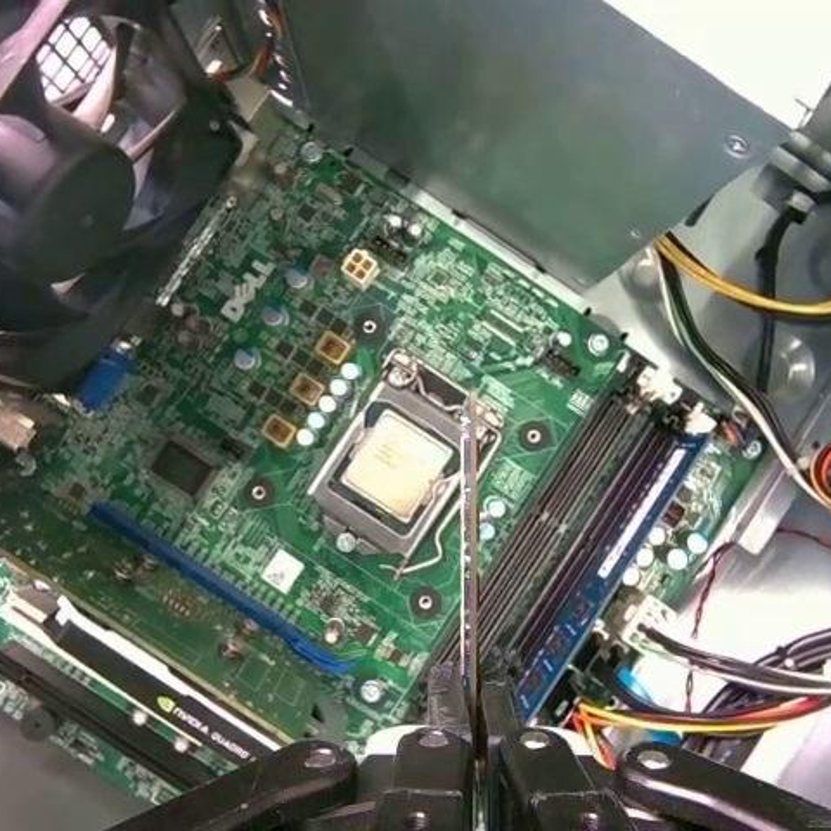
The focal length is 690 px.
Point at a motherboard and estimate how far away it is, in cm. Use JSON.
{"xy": [232, 509], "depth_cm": 25.8}
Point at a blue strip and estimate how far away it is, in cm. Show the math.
Position in the image: (109, 515)
Edges: (94, 505), (345, 672)
Size in pixels = √((345 - 94)² + (672 - 505)²) = 301 px
True size ≈ 10.9 cm
Distance = focal length × true size / size in pixels = 690 × 10.9 / 301 = 25.0 cm
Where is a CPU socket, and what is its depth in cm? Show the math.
Position in the image: (390, 476)
Edges: (354, 534), (449, 381)
Size in pixels = √((449 - 354)² + (534 - 381)²) = 180 px
True size ≈ 6.7 cm
Distance = focal length × true size / size in pixels = 690 × 6.7 / 180 = 25.7 cm
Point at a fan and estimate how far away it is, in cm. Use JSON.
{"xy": [56, 224], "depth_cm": 15.3}
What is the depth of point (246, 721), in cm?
18.7
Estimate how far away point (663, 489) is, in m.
0.239
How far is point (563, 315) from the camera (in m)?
0.265
